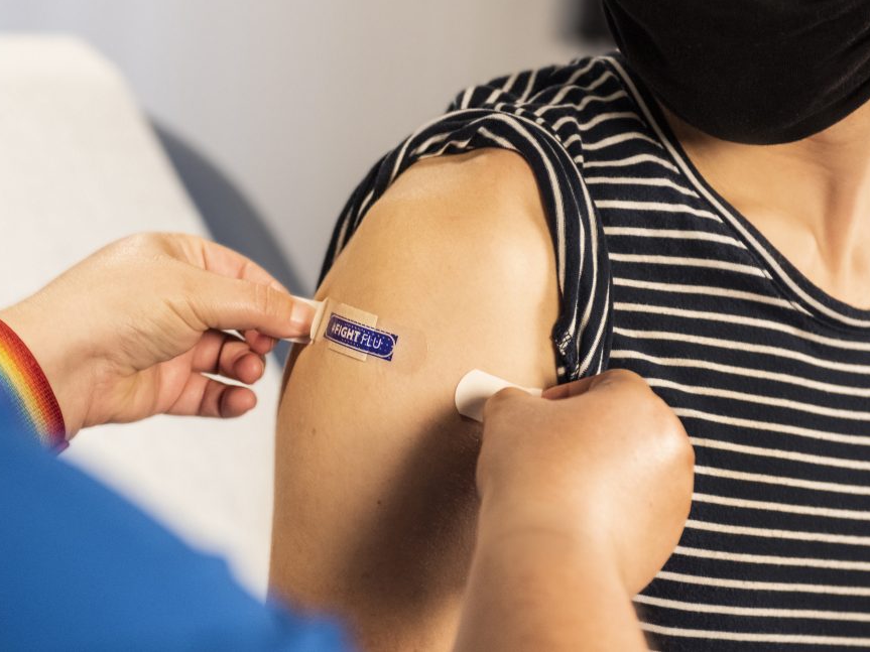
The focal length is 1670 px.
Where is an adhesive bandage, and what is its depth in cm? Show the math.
Pixel: (365, 337)
Opposite edges: (298, 299), (426, 357)
Apparent span = √((426 - 298)² + (357 - 299)²) = 141 px
True span ≈ 5.4 cm
Depth = focal length × true span / apparent span = 1670 × 5.4 / 141 = 64.0 cm
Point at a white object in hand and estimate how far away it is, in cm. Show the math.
Pixel: (481, 392)
Opposite edges: (456, 399), (539, 389)
Apparent span = √((539 - 456)² + (399 - 389)²) = 84 px
True span ≈ 3.2 cm
Depth = focal length × true span / apparent span = 1670 × 3.2 / 84 = 63.6 cm
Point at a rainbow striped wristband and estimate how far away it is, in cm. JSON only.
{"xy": [6, 370], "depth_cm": 66.1}
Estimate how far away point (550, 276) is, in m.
0.652
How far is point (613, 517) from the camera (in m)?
0.560
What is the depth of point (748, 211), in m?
0.719
